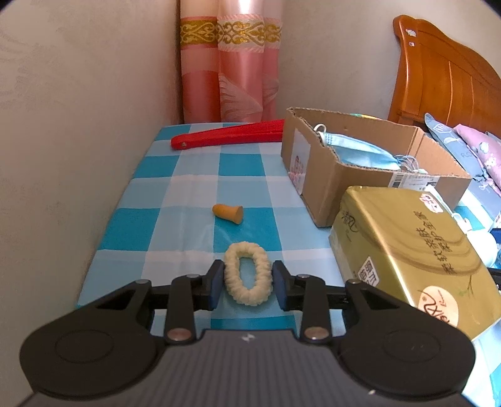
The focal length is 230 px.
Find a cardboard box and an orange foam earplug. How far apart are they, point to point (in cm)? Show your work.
Cardboard box: at (326, 188), depth ~ 18.0 cm
Orange foam earplug: at (228, 213), depth ~ 20.1 cm
Offset in the image plane ~ 8.2 cm
Depth offset = 20.1 - 18.0 = 2.1 cm
Straight-line distance = sqrt(offset in the image plane**2 + depth offset**2) = sqrt(8.2**2 + 2.1**2) = 8.5 cm
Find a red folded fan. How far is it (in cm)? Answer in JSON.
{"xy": [229, 138], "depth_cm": 32.2}
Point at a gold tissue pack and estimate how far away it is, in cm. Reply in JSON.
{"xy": [404, 250], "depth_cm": 10.6}
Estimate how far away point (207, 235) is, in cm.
19.2
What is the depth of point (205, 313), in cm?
13.9
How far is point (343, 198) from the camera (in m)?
0.159
